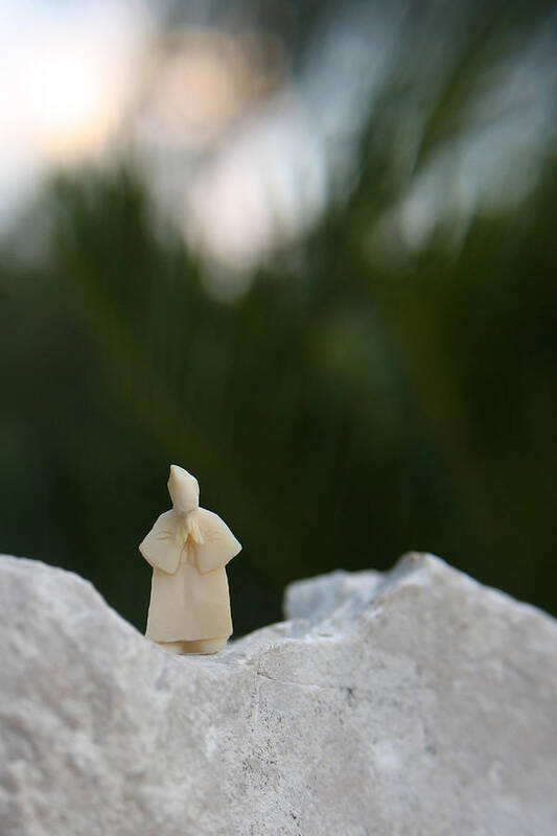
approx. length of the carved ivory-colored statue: 2.5 cm
